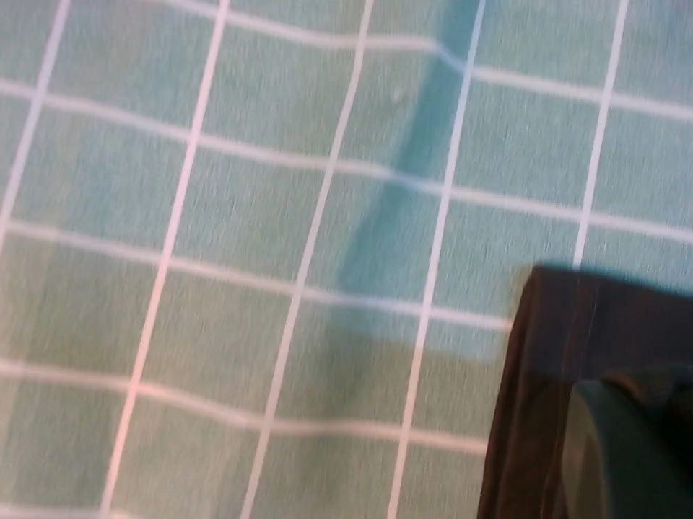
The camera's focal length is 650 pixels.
distance camera the shirt located at (564, 346)
No need to be exact. ~20 centimetres
Quick one: depth of the spot at (145, 478)? No need to be exact. ~20 centimetres
Estimate the distance from the camera to the spot at (389, 471). No need to be exact. ~20 centimetres
So how far away from us is the spot at (326, 250) in this picture? No need to be exact. ~20 centimetres
Could you estimate how far the spot at (107, 46) is from the camera? No need to be exact. ~20 centimetres
Now find how far the shirt located at (564, 346) is from the spot at (326, 250). No need to be exact. ~8 centimetres
How far does the spot at (9, 184) lie from the point of view of this shot? No need to be exact. ~20 centimetres
Report the depth value at the spot at (125, 141). No need to be exact. ~20 centimetres
